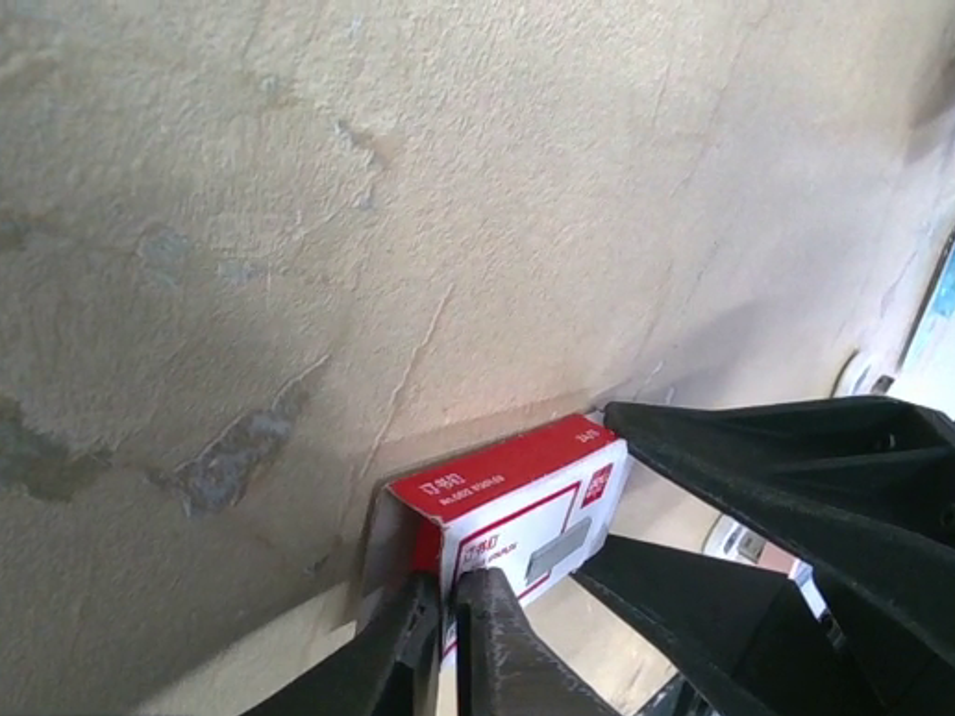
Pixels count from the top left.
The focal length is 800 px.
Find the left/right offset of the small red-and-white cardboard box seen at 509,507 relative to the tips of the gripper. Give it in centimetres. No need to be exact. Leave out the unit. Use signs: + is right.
1
